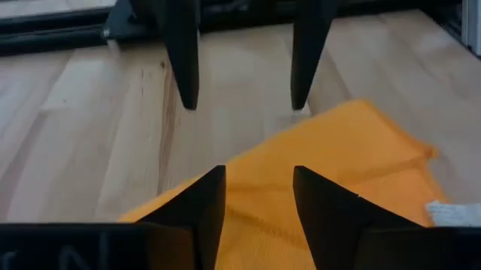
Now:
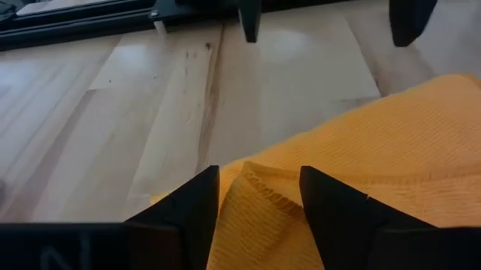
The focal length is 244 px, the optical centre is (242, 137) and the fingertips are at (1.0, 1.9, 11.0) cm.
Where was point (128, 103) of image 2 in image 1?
[86, 124]
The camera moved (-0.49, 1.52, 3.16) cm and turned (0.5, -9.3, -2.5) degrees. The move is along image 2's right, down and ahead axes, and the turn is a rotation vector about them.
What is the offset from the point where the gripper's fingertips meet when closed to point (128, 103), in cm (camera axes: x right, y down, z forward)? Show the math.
In image 1: (86, 124)
Lens distortion: small
With the camera's turn undone = (86, 124) rotated by (-0.5, 9.3, 2.5) degrees = (138, 122)
Disparity in y = 122 - 103 = 19 px
Pixels from centre = 122 - 137 = -15 px
Depth = (focal length * move down - pixels from centre * move ahead) / disparity = (244 * 1.52 - (-15) * 3.16) / 19 = (370.88 - (-47.4)) / 19 = 418.28 / 19 = 22.0 cm
Right of the camera = (x - centre x) * depth / focal length = (128 - 242) * 22.0 / 244 = -10.3 cm
Down from the camera = (y - centre y) * depth / focal length = (103 - 137) * 22.0 / 244 = -3.1 cm
From the fingertips = (right, down, depth) - fingertips = (-10.3, -3.1, 22.0) - (1.0, 1.9, 11.0) = (-11.3, -5.0, 11.0) cm
Is that point where the fingertips would close? no
